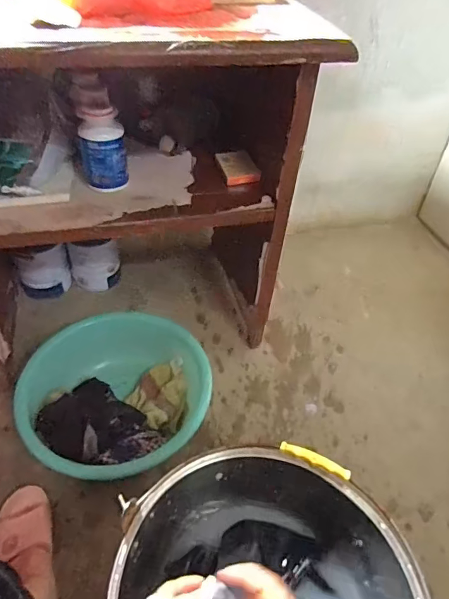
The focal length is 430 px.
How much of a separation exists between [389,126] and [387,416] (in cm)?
77.1

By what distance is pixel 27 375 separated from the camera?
0.840 meters

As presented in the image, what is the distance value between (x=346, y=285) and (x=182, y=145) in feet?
2.016

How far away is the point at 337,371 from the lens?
100.8 centimetres

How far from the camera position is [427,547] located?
0.758 metres

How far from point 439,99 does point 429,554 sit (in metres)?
1.098

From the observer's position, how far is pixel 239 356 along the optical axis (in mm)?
1030

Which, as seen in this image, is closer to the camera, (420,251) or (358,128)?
(358,128)

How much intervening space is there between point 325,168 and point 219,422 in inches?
29.15

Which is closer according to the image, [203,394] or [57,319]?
[203,394]

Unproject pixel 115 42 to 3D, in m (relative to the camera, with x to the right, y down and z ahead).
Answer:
(-0.128, -0.300, 0.508)

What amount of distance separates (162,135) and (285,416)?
2.083ft

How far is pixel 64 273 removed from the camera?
1110mm

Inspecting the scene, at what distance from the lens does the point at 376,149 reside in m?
1.219

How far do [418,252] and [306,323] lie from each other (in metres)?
0.496

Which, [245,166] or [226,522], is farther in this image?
[245,166]

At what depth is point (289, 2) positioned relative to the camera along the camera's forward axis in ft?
2.240

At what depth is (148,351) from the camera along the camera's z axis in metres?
0.938

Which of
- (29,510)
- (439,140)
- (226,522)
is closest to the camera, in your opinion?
(226,522)

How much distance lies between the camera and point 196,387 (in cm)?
87.8

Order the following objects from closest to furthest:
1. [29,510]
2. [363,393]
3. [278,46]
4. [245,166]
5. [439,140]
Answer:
[278,46] → [29,510] → [245,166] → [363,393] → [439,140]

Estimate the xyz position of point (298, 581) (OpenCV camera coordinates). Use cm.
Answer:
(9.9, 37.5, 57.7)

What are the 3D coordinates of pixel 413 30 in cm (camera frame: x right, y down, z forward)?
(43.4, -61.7, 99.8)
